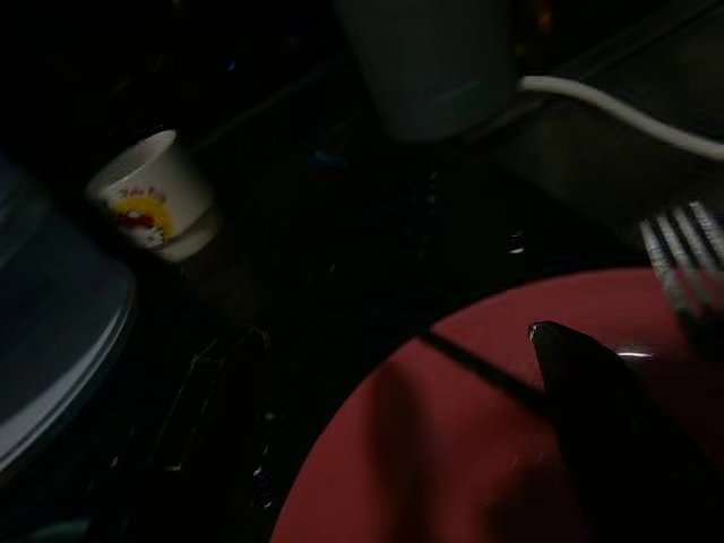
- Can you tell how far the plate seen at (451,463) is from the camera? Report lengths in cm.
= 16
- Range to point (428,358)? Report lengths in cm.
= 18
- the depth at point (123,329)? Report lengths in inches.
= 13
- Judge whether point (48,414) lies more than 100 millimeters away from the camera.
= yes
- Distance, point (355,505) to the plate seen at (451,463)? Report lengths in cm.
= 4
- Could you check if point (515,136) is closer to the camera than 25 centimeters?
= no
